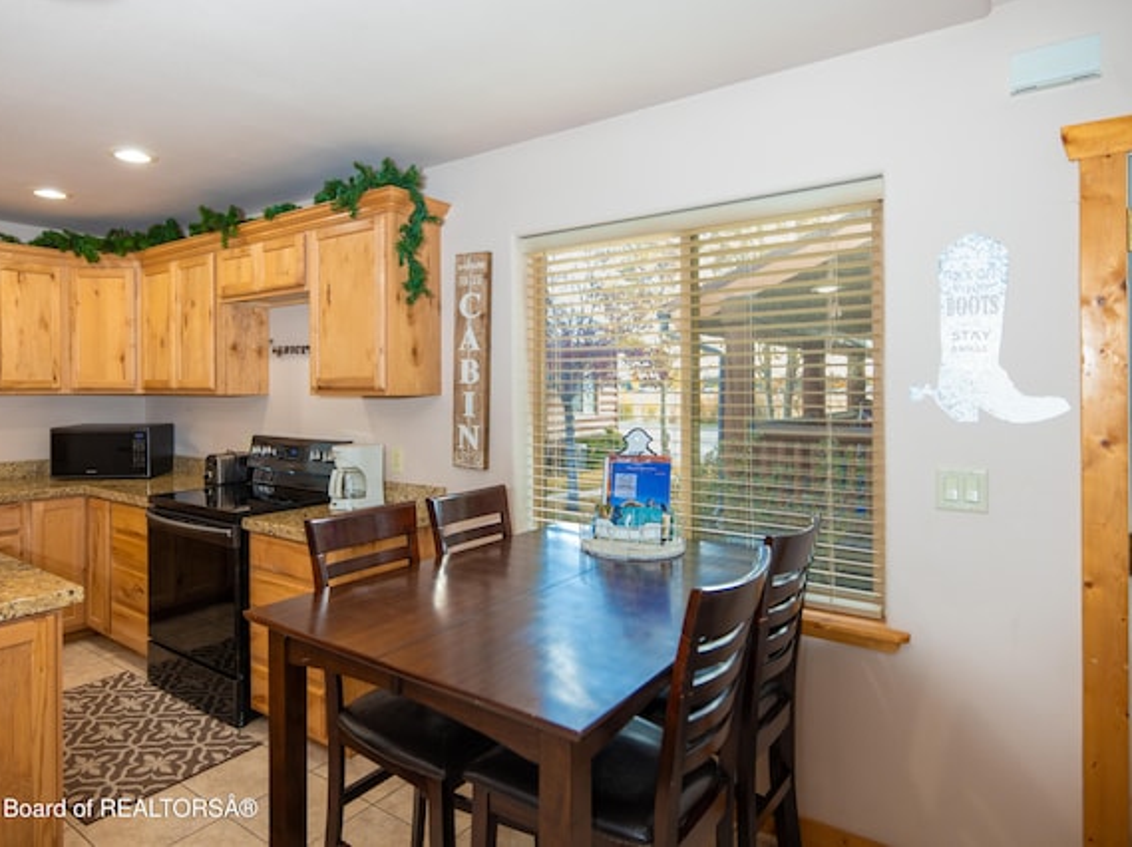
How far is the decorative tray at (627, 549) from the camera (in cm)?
220.1
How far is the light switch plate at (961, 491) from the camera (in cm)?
198.3
